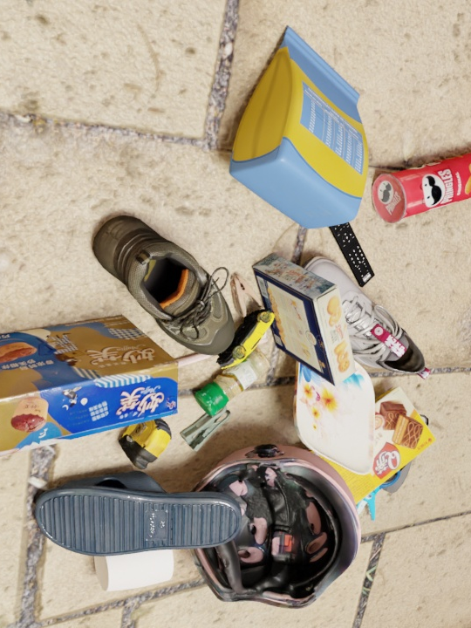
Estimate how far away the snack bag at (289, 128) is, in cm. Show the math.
Edge pixels: (298, 36), (298, 224)
Real size ≈ 23.7 cm
Size in pixels = 224 − 36 = 188 px
Focal length ≈ 800 px
Depth = focal length × real size ÷ size in pixels = 800 × 23.7 ÷ 188 = 100.9 cm
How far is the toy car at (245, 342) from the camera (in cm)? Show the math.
Edge pixels: (266, 309), (223, 369)
Real size ≈ 9.9 cm
Size in pixels = √((266 − 223)² + (369 − 309)²) = 74 px
Depth = focal length × real size ÷ size in pixels = 800 × 9.9 ÷ 74 = 107.0 cm
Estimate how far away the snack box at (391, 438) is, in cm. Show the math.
Edge pixels: (339, 474), (419, 412)
Real size ≈ 16.1 cm
Size in pixels = √((419 − 339)² + (474 − 412)²) = 101 px
Depth = focal length × real size ÷ size in pixels = 800 × 16.1 ÷ 101 = 127.5 cm
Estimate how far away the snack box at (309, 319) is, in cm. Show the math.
Edge pixels: (288, 261), (327, 381)
Real size ≈ 17.1 cm
Size in pixels = √((327 − 288)² + (381 − 261)²) = 126 px
Depth = focal length × real size ÷ size in pixels = 800 × 17.1 ÷ 126 = 108.6 cm
